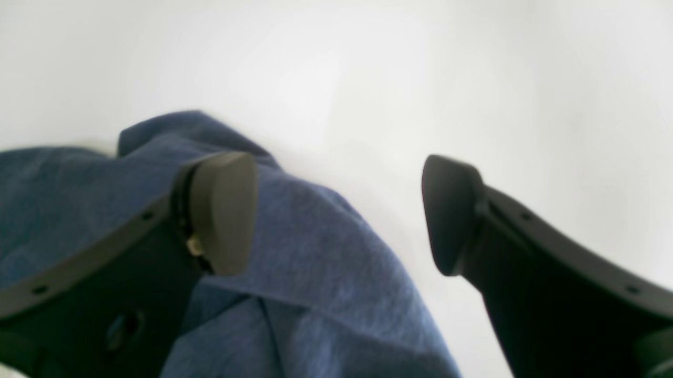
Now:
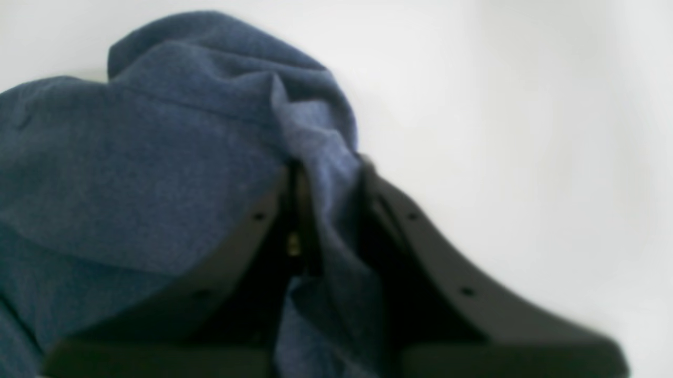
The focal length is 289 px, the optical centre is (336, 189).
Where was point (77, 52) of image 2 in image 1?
[83, 114]
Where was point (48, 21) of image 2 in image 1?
[55, 87]
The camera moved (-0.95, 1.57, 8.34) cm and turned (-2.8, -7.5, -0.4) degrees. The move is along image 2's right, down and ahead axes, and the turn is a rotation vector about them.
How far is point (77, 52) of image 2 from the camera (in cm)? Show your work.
Same point in image 1: (83, 114)
Lens distortion: small
Without the rotation = (83, 114) rotated by (2.8, 7.5, 0.4) degrees = (141, 105)
Shift in x = 141 - 77 = 64 px
Pixels from centre = 141 - 336 = -195 px
Depth = (focal length · move right - pixels from centre · move ahead) / shift = (289 · (-0.95) - (-195) · 8.34) / 64 = (-274.55 - (-1626.3)) / 64 = 1351.75 / 64 = 21.1 cm
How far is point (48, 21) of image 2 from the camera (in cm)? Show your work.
Same point in image 1: (55, 87)
Lens distortion: too large to triangulate
Depth by eye ≈ 21.9 cm
